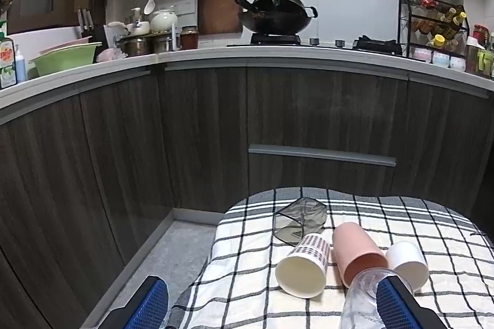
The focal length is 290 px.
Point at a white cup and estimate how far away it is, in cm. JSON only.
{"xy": [302, 271], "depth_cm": 38.9}
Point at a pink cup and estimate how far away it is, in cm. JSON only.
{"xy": [356, 252], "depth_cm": 39.4}
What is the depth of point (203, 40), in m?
1.432
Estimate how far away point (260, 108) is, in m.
1.047
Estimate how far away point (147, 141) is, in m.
1.059
